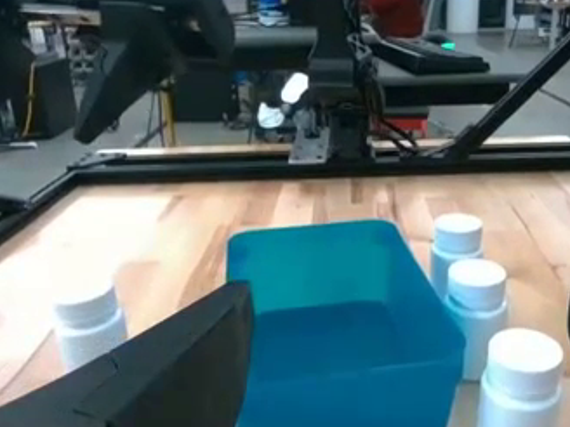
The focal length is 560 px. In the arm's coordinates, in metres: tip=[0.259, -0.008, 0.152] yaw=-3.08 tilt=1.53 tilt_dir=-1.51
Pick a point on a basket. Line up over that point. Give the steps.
Basket: at (331, 332)
Where the gripper would land: below the image
Error right in the image ≈ -0.038 m
Error up in the image ≈ 0.273 m
Image right, in the arm's axes = (cos(yaw), sin(yaw)) = (cos(-3.08), sin(-3.08)) = (-0.998, -0.062)
Image up, in the arm's axes = (-sin(yaw), cos(yaw)) = (0.062, -0.998)
Move = error right × image right + error up × image up = -0.038 × (-0.998, -0.062) + 0.273 × (0.062, -0.998) = (0.055, -0.270) m
Target = tip + move = (0.259, -0.008) + (0.055, -0.270) = (0.314, -0.278) m
Length of the move = √(0.055² + (-0.270)²) = 0.276 m
Already lined up (within 0.02 m)? 0.276 ≥ 0.02, so no
